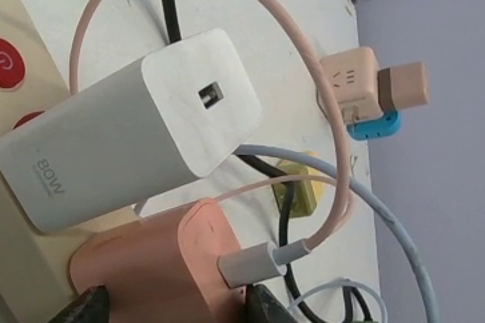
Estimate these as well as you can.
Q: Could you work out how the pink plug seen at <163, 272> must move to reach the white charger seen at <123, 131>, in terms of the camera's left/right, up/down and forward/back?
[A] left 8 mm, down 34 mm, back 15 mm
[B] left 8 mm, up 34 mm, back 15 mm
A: B
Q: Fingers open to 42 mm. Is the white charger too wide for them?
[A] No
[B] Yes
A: A
